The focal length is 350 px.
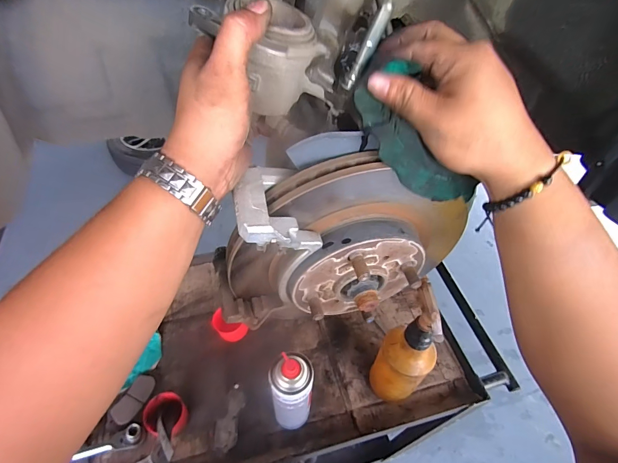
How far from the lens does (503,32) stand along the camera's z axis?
1.577ft

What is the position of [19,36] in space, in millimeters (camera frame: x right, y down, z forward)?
(-313, -211, 376)

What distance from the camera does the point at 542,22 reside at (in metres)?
0.449

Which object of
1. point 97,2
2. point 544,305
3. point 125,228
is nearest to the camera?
point 125,228

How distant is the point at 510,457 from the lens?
1321 mm

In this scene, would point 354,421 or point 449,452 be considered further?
point 449,452

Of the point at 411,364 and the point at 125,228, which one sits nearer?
the point at 125,228

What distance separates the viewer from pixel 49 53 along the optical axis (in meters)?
0.401

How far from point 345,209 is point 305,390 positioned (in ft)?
1.083

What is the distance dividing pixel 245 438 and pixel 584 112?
729 mm

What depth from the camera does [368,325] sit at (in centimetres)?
76.6

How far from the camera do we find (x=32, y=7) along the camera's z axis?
0.357 m

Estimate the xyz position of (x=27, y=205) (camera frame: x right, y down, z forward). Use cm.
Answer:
(-40.6, -3.8, 50.1)

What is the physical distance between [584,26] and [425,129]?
1.157ft

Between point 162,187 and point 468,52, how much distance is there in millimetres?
221

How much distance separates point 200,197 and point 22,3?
1.035 feet

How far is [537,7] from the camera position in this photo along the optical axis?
17.42 inches

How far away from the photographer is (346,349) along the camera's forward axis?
0.738 m

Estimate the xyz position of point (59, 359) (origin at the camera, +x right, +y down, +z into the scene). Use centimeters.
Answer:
(-14.3, 7.3, 19.9)

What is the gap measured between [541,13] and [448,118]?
1.162ft

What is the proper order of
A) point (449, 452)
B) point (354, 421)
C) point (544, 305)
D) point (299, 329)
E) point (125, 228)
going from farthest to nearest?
point (449, 452)
point (299, 329)
point (354, 421)
point (544, 305)
point (125, 228)

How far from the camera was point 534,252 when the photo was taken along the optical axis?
25.3 centimetres

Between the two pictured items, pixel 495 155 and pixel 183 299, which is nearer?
pixel 495 155
